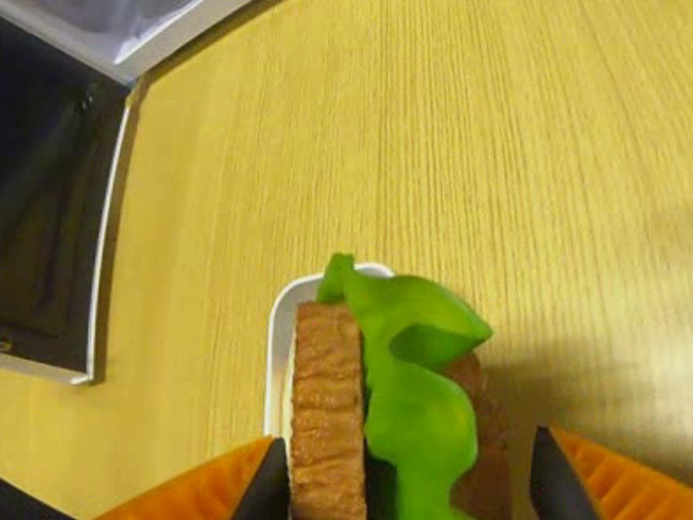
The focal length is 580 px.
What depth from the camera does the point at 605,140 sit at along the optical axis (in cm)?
21.5

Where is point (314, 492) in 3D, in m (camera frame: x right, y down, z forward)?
(-0.008, 0.057, 0.112)

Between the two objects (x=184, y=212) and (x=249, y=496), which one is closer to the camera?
(x=249, y=496)

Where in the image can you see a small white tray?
(283, 342)

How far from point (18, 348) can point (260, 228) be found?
20.8 cm

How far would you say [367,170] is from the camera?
11.64 inches

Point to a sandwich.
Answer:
(397,445)

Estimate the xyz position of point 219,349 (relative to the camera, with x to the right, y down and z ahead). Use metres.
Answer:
(-0.075, 0.061, 0.325)

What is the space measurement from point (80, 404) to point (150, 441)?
0.117m

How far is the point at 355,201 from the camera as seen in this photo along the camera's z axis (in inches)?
11.57

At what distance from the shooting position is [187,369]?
34.0 cm

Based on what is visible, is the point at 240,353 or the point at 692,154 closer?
the point at 692,154

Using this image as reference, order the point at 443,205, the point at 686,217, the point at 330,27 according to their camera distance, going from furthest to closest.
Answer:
the point at 330,27 → the point at 443,205 → the point at 686,217

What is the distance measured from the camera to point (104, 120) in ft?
1.618

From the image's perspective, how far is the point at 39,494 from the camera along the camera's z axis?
1.417 ft

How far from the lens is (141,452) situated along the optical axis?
0.346 m

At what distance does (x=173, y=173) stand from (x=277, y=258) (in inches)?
6.53

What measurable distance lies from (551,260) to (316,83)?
215mm

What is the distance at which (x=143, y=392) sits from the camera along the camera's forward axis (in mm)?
362
